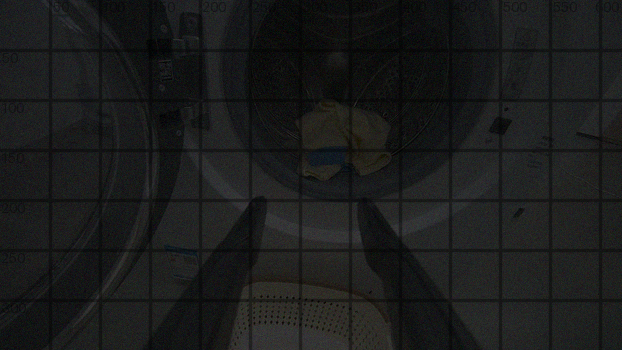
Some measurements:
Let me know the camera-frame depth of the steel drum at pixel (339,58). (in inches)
~23.9 inches
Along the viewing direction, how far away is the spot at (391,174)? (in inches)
~14.6 inches
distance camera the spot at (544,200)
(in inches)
~47.3 inches
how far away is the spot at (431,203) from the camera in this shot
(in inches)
~15.1 inches
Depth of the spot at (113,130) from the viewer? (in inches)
~8.2 inches
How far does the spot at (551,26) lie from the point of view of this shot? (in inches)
~9.4 inches
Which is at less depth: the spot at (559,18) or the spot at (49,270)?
the spot at (49,270)
